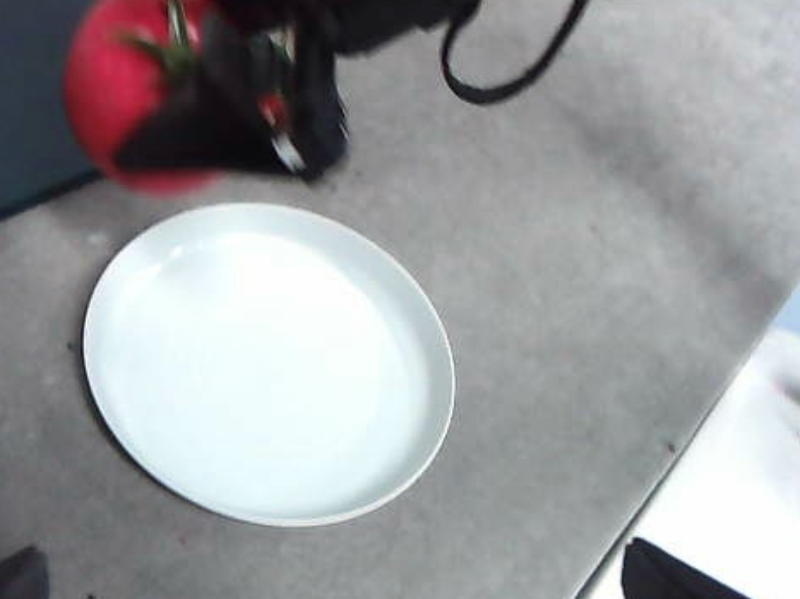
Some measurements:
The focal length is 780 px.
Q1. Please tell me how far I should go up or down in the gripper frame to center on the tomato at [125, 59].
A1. Up: 8.2 centimeters.

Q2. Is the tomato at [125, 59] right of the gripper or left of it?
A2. Left.

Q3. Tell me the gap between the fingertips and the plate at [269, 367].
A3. Roughly 28.2 centimeters.

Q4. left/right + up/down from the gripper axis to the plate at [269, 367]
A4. Left: 3.7 centimeters, then down: 6.4 centimeters.

